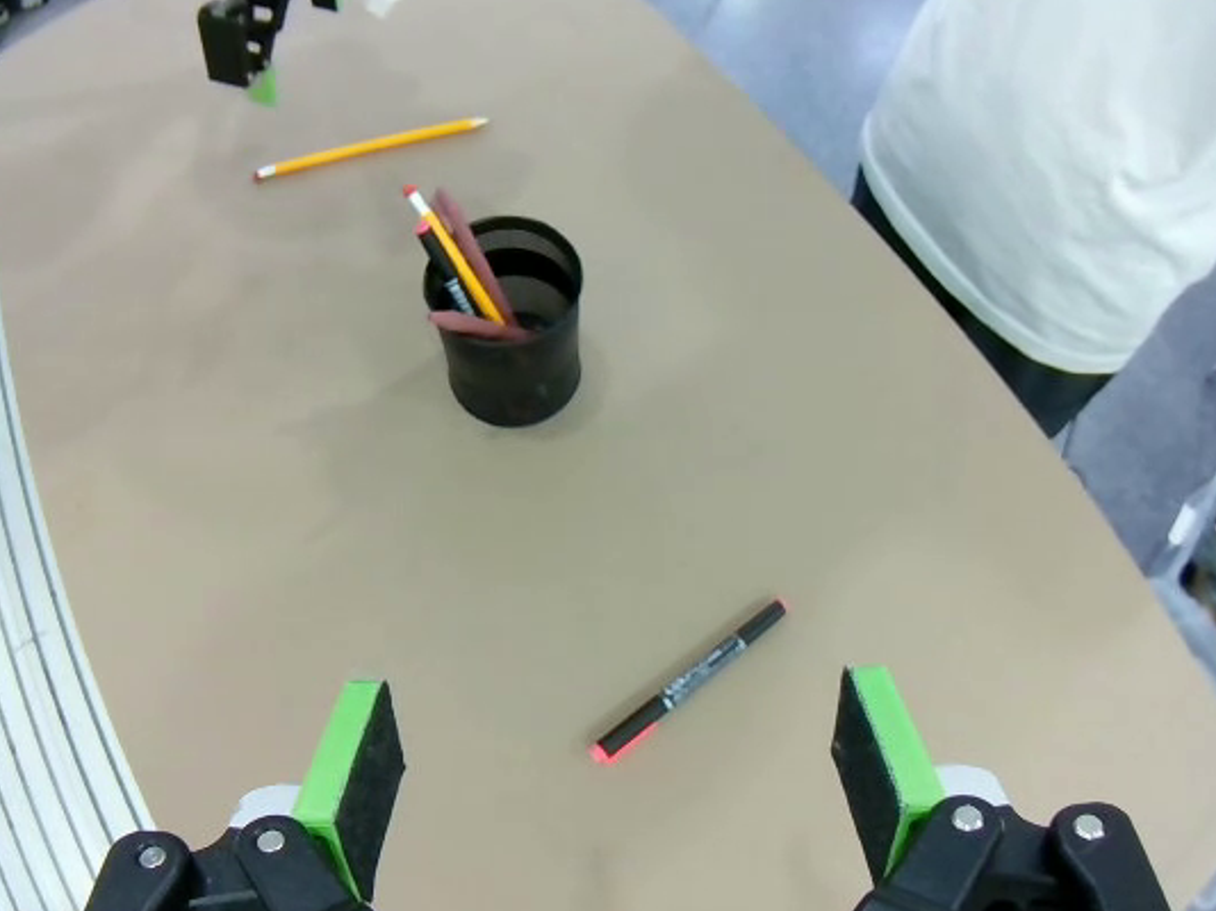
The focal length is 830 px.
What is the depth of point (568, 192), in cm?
56.4
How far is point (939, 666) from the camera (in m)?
0.443
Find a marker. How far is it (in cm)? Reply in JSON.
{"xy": [641, 723], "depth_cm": 42.0}
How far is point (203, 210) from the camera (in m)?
0.553
